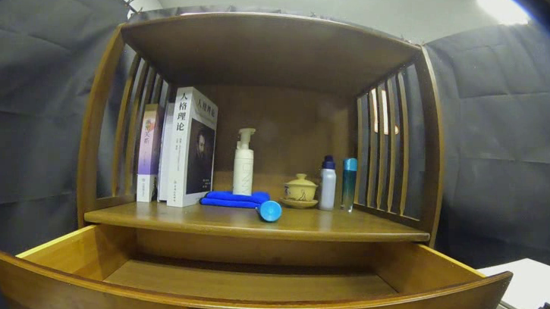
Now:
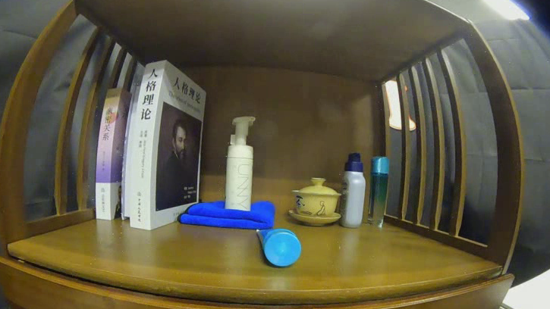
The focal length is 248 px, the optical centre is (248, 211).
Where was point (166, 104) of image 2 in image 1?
[193, 120]
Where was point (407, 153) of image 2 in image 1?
[371, 154]
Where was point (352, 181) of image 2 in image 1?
[326, 176]
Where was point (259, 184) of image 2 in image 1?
[257, 178]
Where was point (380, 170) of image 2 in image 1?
[349, 168]
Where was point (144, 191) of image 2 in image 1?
[179, 180]
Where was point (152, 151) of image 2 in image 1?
[185, 152]
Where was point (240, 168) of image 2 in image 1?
[244, 166]
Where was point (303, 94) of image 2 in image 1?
[293, 108]
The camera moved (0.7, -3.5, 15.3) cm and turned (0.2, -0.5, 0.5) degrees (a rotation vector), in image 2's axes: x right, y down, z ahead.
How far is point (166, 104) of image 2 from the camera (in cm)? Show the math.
Same point in image 1: (193, 120)
Lens distortion: too large to triangulate
Depth by eye ≈ 30.1 cm
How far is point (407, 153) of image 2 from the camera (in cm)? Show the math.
Same point in image 1: (371, 154)
Lens distortion: too large to triangulate
Depth by eye ≈ 38.4 cm
